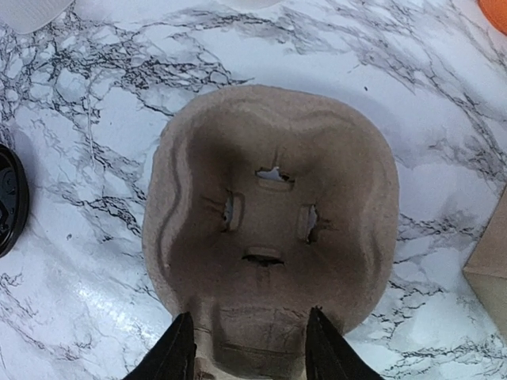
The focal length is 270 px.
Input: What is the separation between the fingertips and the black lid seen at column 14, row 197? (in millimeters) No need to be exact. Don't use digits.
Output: one hundred seventy-five millimetres
